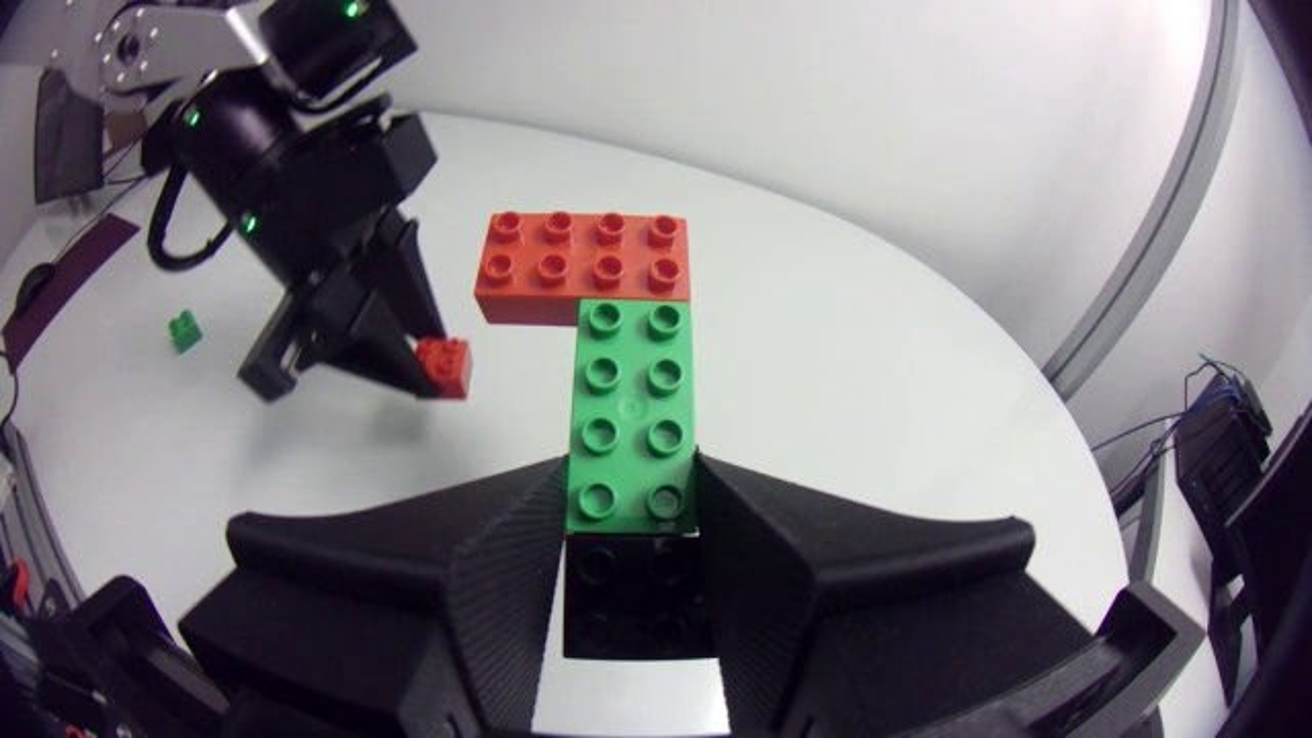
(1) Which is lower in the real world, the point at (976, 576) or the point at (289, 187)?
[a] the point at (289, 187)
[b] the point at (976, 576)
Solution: [a]
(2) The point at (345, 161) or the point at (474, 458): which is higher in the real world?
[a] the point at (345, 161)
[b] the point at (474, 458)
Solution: [a]
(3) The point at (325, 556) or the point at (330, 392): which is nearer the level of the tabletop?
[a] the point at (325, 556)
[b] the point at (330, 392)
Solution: [b]
